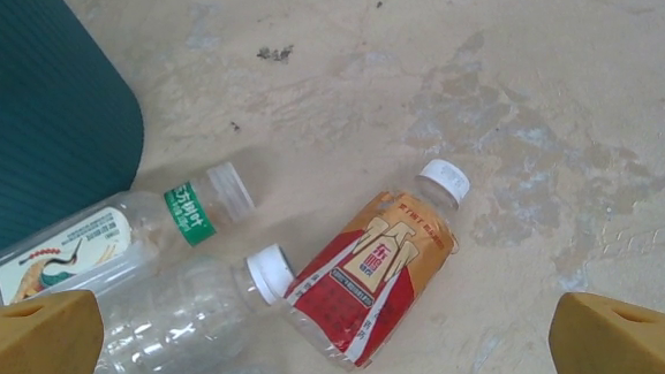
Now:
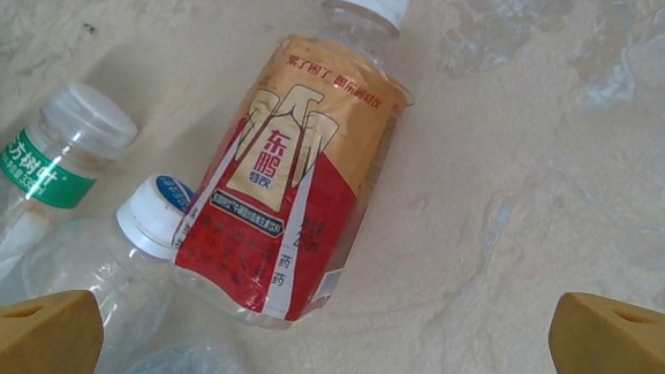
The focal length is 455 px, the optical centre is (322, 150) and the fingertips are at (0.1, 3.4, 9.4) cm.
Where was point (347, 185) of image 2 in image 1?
[412, 291]
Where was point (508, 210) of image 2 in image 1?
[496, 341]
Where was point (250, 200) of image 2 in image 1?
[357, 280]
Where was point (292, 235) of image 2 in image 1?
[375, 309]
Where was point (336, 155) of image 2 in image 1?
[413, 270]
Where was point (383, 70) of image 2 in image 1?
[450, 229]
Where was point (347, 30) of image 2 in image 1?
[431, 198]
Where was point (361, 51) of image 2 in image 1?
[441, 214]
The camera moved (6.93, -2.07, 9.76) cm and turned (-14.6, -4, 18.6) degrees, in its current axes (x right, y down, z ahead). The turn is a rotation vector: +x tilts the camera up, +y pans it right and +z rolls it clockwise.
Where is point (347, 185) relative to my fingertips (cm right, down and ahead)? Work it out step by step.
Same point in image 1: (412, 291)
Lens distortion: small
Without the rotation = (412, 291) rotated by (14.6, 4, -18.6) degrees = (463, 134)
Parallax in x = 463 - 347 = 116 px
Pixels from centre = 463 - 322 = 141 px
Depth = (focal length * move right - pixels from centre * move ahead) / parallax = (455 * 6.93 - 141 * 9.76) / 116 = (3153.15 - 1376.16) / 116 = 1776.99 / 116 = 15.3 cm
Right of the camera = (x - centre x) * depth / focal length = (347 - 322) * 15.3 / 455 = 0.8 cm
Down from the camera = (y - centre y) * depth / focal length = (185 - 150) * 15.3 / 455 = 1.2 cm
Offset = (right, down, depth) - fingertips = (0.8, 1.2, 15.3) - (0.1, 3.4, 9.4) = (0.7, -2.2, 5.9) cm
Between the fingers? no
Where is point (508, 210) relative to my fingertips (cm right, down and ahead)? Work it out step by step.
Same point in image 1: (496, 341)
Lens distortion: small
Without the rotation = (496, 341) rotated by (14.6, 4, -18.6) degrees = (555, 154)
Parallax in y = 154 - 210 = -56 px
Pixels from centre = 154 - 150 = 4 px
Depth = (focal length * move down - pixels from centre * move ahead) / parallax = (455 * (-2.07) - 4 * 9.76) / (-56) = (-941.85 - 39.04) / (-56) = -980.89 / (-56) = 17.5 cm
Right of the camera = (x - centre x) * depth / focal length = (508 - 322) * 17.5 / 455 = 7.2 cm
Down from the camera = (y - centre y) * depth / focal length = (210 - 150) * 17.5 / 455 = 2.3 cm
Offset = (right, down, depth) - fingertips = (7.2, 2.3, 17.5) - (0.1, 3.4, 9.4) = (7.1, -1.1, 8.1) cm
Between the fingers? no
